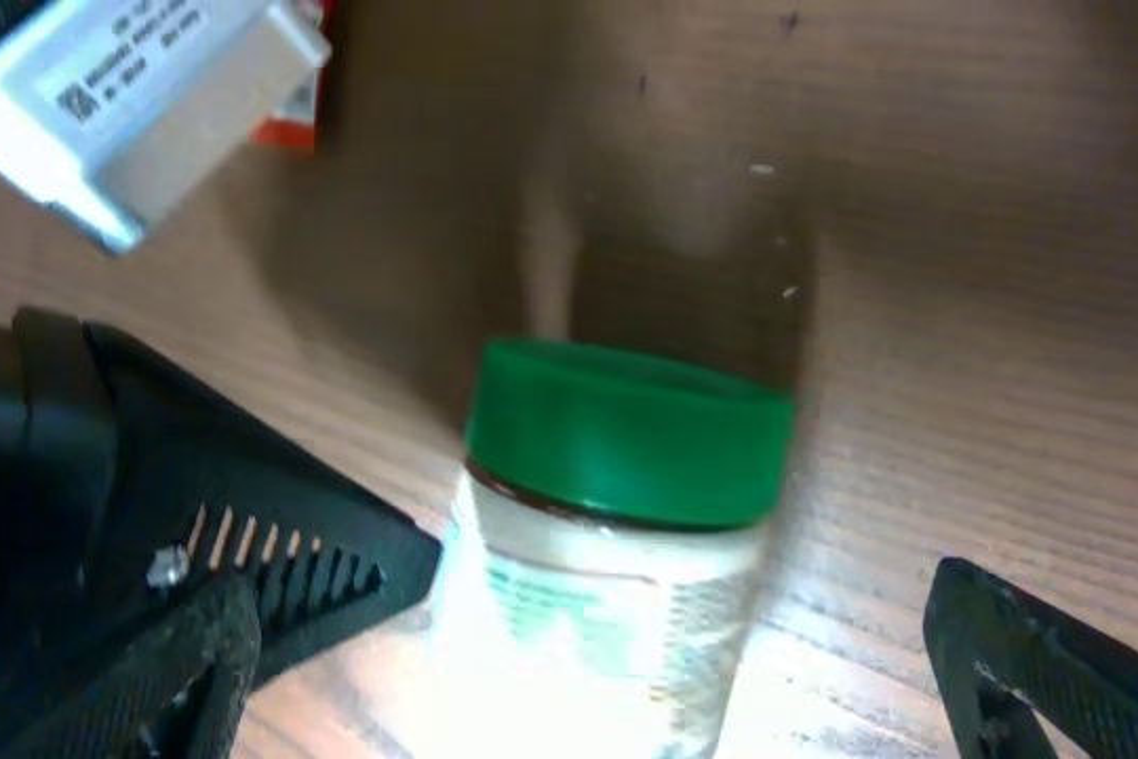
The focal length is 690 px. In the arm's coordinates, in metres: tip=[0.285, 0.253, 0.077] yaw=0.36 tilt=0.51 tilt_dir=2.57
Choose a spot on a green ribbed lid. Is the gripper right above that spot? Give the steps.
Green ribbed lid: at (637, 435)
Going straight down, the gripper lands at: (625, 572)
Offset right in the image ≈ 0.002 m
Offset up in the image ≈ 0.024 m
Image right, in the arm's axes = (cos(yaw), sin(yaw)) = (cos(0.36), sin(0.36)) = (0.936, 0.352)
Image up, in the arm's axes = (-sin(yaw), cos(yaw)) = (-0.352, 0.936)
Move = offset right * image right + offset up * image up = 0.002 * (0.936, 0.352) + 0.024 * (-0.352, 0.936) = (-0.007, 0.023) m
Target = tip + move = (0.285, 0.253) + (-0.007, 0.023) = (0.278, 0.276) m
Length of the move = sqrt((-0.007)^2 + 0.023^2) = 0.024 m
Lined up (within 0.02 m)? 0.024 >= 0.02, so no
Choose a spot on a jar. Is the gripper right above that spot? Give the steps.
Jar: at (618, 485)
Going straight down, the gripper lands at: (625, 572)
Offset right in the image ≈ -0.002 m
Offset up in the image ≈ 0.016 m
Image right, in the arm's axes = (cos(yaw), sin(yaw)) = (cos(0.36), sin(0.36)) = (0.936, 0.352)
Image up, in the arm's axes = (-sin(yaw), cos(yaw)) = (-0.352, 0.936)
Move = offset right * image right + offset up * image up = -0.002 * (0.936, 0.352) + 0.016 * (-0.352, 0.936) = (-0.008, 0.014) m
Target = tip + move = (0.285, 0.253) + (-0.008, 0.014) = (0.277, 0.267) m
Length of the move = sqrt((-0.008)^2 + 0.014^2) = 0.016 m
Lined up (within 0.02 m)? 0.016 < 0.02, so yes
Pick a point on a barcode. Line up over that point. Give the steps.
Barcode: at (74, 102)
Going straight down, the gripper lands at: (625, 572)
Offset right in the image ≈ -0.050 m
Offset up in the image ≈ 0.066 m
Image right, in the arm's axes = (cos(yaw), sin(yaw)) = (cos(0.36), sin(0.36)) = (0.936, 0.352)
Image up, in the arm's axes = (-sin(yaw), cos(yaw)) = (-0.352, 0.936)
Move = offset right * image right + offset up * image up = -0.050 * (0.936, 0.352) + 0.066 * (-0.352, 0.936) = (-0.070, 0.044) m
Target = tip + move = (0.285, 0.253) + (-0.070, 0.044) = (0.215, 0.297) m
Length of the move = sqrt((-0.070)^2 + 0.044^2) = 0.083 m
Lined up before the move (within 0.02 m)? 0.083 >= 0.02, so no
